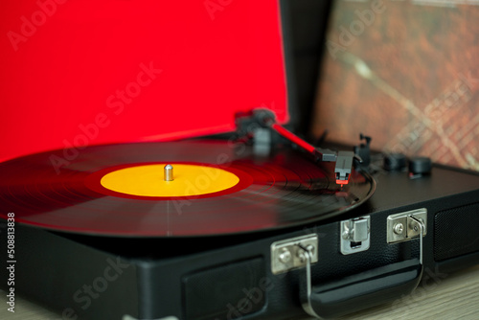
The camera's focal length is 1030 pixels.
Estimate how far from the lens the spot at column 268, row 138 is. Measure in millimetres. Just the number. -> 866
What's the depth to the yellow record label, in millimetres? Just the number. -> 725
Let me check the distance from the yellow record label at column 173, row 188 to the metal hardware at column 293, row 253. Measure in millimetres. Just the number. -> 113
